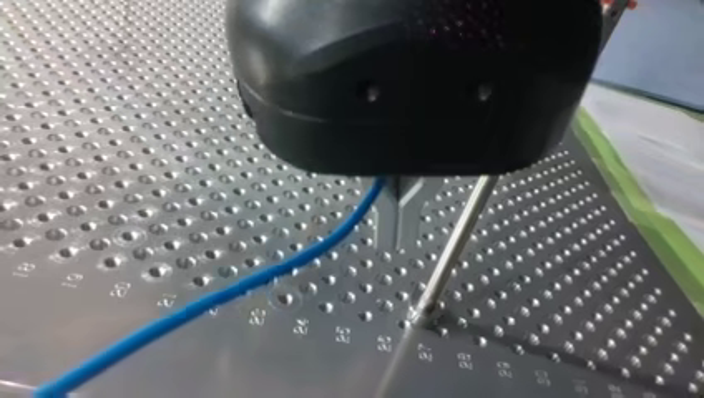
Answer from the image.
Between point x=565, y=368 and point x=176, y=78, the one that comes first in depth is point x=565, y=368.
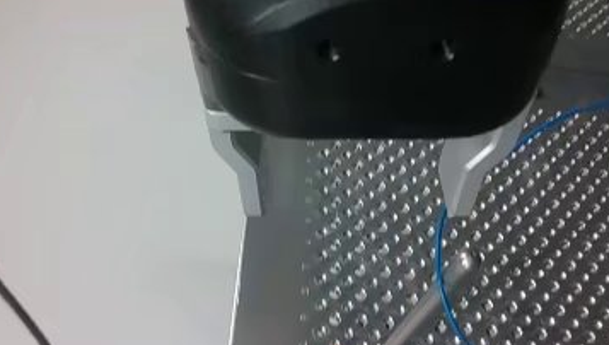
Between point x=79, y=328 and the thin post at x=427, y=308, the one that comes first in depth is the thin post at x=427, y=308.
